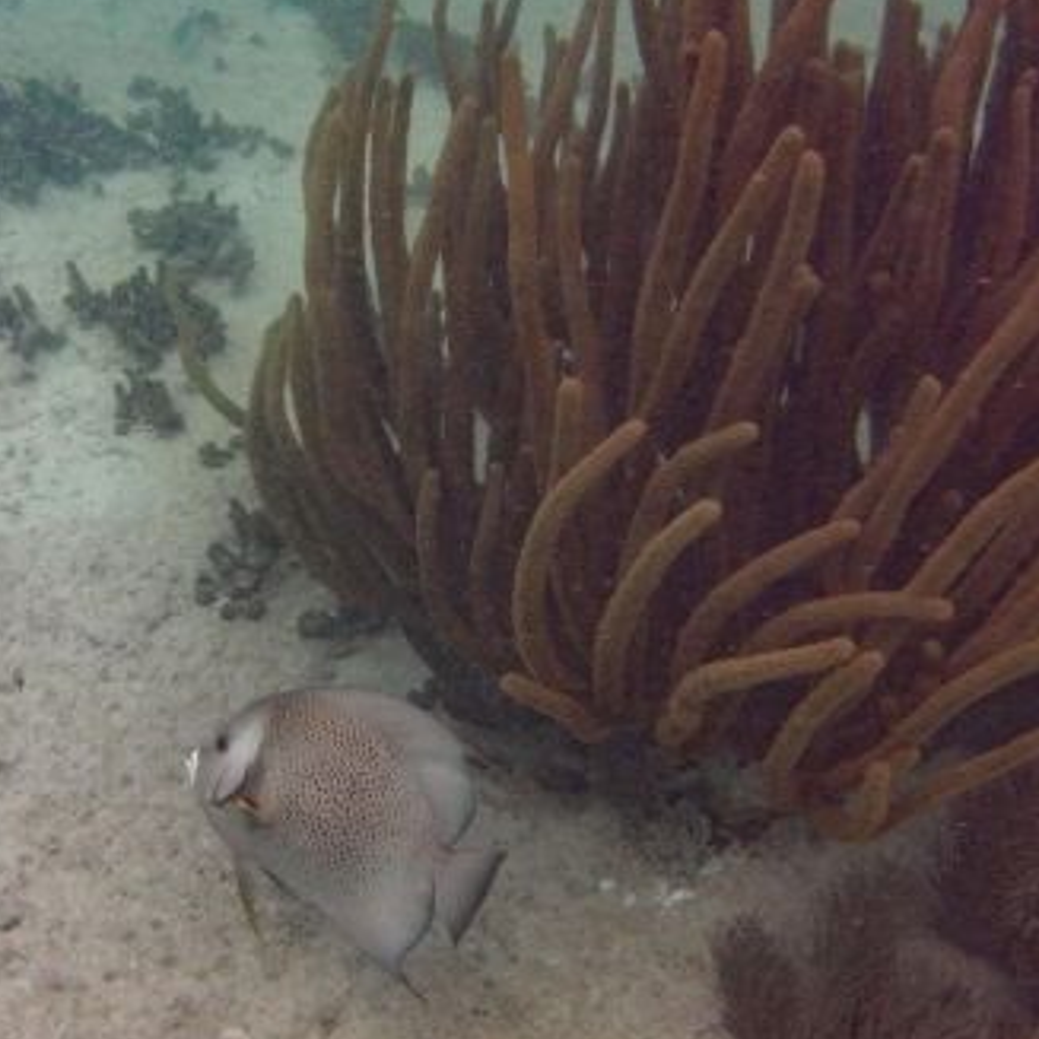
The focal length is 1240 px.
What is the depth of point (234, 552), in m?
3.834
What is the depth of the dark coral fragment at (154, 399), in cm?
461.3
